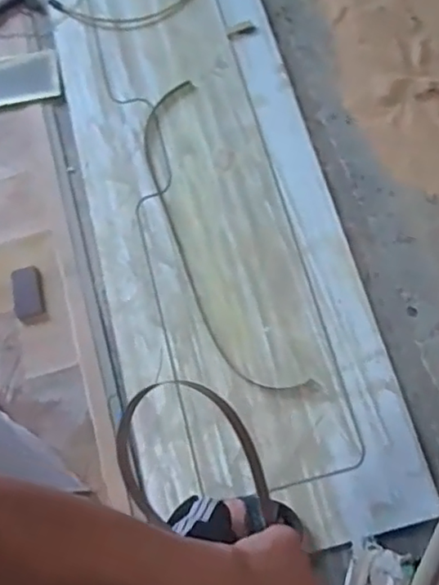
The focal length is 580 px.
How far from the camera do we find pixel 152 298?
5.289ft

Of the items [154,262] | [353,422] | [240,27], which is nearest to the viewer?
[353,422]

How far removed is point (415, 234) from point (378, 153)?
0.28 m

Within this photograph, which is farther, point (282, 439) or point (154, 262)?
point (154, 262)

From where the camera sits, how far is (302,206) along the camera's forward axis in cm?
166.3

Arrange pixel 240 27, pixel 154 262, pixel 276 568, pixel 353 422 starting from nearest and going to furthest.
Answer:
pixel 276 568
pixel 353 422
pixel 154 262
pixel 240 27

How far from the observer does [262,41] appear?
6.092ft

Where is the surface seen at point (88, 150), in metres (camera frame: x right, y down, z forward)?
(-0.399, -0.433, 1.752)

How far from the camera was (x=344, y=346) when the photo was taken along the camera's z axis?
153.1 centimetres

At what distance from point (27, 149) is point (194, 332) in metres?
0.79

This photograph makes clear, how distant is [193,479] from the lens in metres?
1.46

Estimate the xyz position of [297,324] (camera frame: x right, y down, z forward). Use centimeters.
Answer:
(20.9, 8.5, 154.9)

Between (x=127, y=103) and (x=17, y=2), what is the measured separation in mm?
569

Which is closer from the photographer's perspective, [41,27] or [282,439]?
[282,439]

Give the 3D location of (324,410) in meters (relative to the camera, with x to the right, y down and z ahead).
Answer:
(0.271, 0.302, 1.500)

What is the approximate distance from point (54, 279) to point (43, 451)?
46.9 cm

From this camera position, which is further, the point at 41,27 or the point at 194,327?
the point at 41,27

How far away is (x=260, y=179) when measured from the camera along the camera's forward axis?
1706 millimetres

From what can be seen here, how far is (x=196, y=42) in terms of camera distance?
6.099 feet

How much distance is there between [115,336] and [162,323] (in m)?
0.13

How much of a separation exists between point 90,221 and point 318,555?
1.07 m

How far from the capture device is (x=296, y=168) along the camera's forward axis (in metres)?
1.70

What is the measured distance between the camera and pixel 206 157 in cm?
175.0
